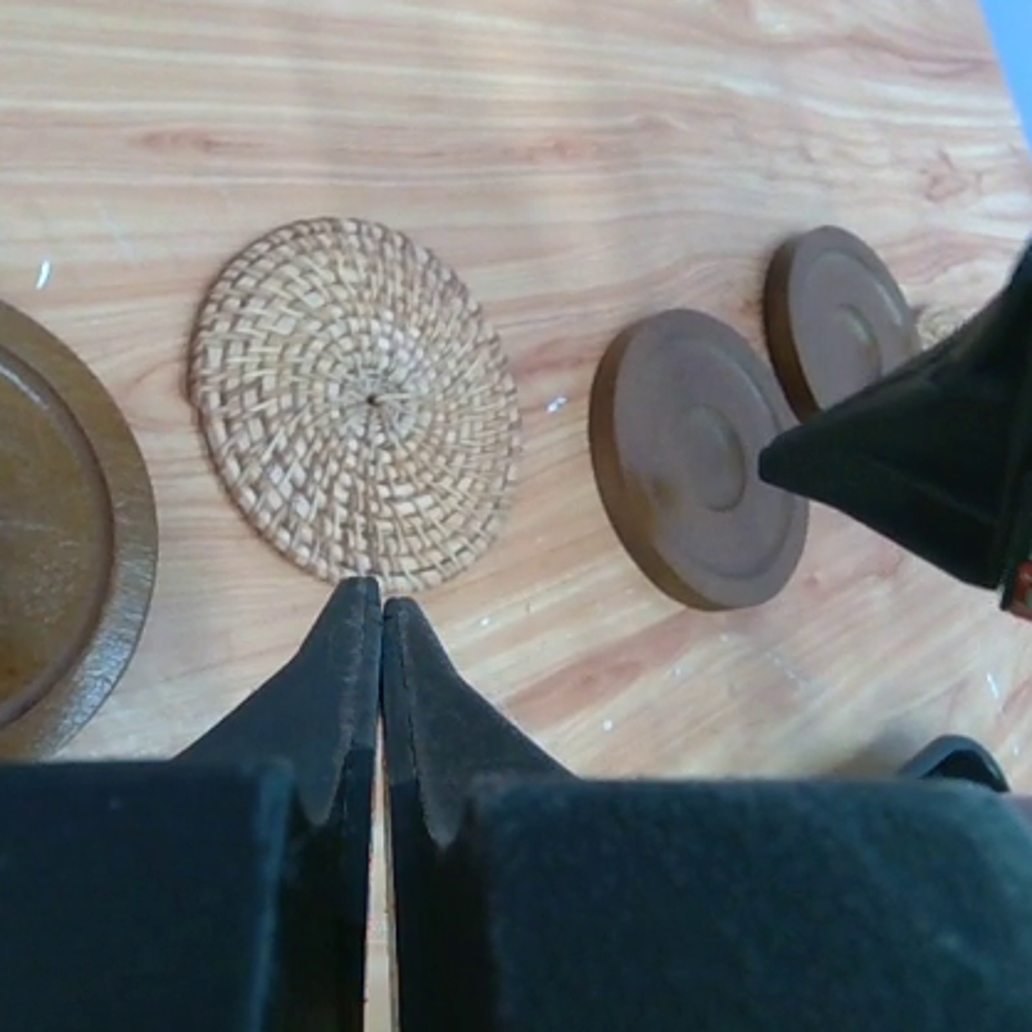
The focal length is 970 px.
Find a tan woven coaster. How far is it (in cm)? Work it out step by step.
Position in the image: (355, 394)
Endpoints: (287, 228), (429, 585)
Size in the image = √((429 − 287)² + (585 − 228)²) = 384 px
Real size ≈ 10.5 cm
Depth = focal length × real size / size in the image = 970 × 10.5 / 384 = 26.5 cm
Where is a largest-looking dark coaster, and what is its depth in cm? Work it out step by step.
Position in the image: (684, 407)
Endpoints: (666, 312), (723, 608)
Size in the image = √((723 − 666)² + (608 − 312)²) = 301 px
Real size ≈ 10.6 cm
Depth = focal length × real size / size in the image = 970 × 10.6 / 301 = 34.2 cm
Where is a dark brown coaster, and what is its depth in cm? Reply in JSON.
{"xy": [840, 320], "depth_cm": 42.1}
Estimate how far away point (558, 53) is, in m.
0.358
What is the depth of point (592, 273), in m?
0.342
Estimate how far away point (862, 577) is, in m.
0.402
